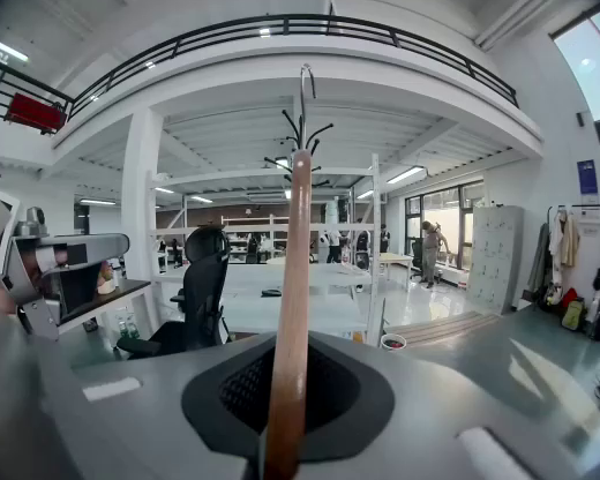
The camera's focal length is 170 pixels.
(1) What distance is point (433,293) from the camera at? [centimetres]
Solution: 308.7 centimetres.
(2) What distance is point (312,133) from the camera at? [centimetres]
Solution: 243.6 centimetres.
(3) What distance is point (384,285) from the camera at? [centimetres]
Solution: 389.7 centimetres.
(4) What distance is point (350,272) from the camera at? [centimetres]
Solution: 149.0 centimetres.
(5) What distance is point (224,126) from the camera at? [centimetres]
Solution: 206.4 centimetres.
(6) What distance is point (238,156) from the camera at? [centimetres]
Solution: 313.5 centimetres.
